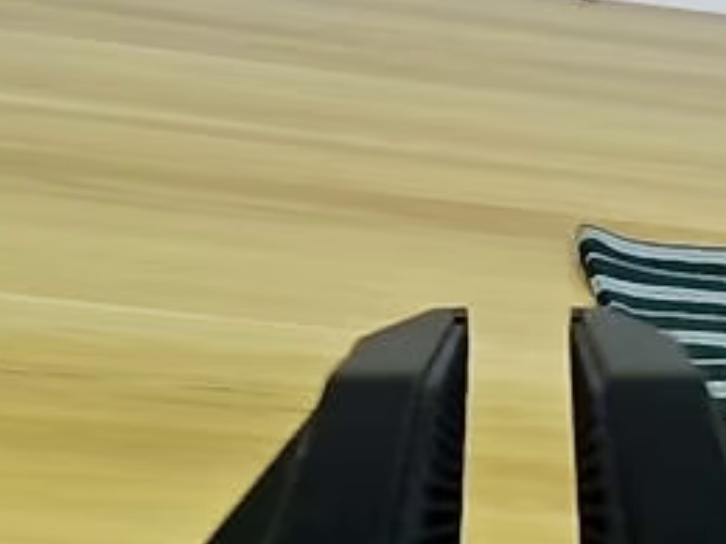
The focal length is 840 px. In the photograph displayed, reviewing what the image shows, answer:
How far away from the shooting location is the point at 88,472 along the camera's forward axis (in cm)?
25.0

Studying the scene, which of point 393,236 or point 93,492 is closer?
point 93,492

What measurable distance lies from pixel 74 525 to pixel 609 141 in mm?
361

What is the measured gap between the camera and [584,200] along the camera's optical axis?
41.6cm

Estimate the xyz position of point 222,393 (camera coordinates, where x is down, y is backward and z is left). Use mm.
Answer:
(39, -280, 43)

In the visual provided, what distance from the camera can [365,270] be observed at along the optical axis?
0.348 meters

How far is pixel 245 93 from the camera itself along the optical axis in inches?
19.59

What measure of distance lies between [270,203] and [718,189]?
23.9 centimetres

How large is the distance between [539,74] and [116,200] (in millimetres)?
313

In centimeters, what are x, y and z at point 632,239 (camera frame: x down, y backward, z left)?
(-1.5, -38.4, -12.6)

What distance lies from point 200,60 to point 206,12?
96 millimetres

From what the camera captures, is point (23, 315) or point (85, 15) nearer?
point (23, 315)

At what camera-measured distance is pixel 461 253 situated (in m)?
0.364

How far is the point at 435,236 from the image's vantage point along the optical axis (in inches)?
14.82

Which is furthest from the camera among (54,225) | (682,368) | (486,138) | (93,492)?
(486,138)

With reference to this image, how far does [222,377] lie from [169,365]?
18 millimetres

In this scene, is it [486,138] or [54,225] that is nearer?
[54,225]

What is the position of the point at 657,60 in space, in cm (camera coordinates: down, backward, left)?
(-16.1, -61.5, -22.3)

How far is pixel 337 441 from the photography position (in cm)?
7.0

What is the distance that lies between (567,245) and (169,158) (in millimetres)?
193

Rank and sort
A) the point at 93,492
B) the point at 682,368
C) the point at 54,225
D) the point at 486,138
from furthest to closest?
the point at 486,138, the point at 54,225, the point at 93,492, the point at 682,368

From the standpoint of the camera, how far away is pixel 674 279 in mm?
356

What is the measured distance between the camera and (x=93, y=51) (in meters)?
0.534
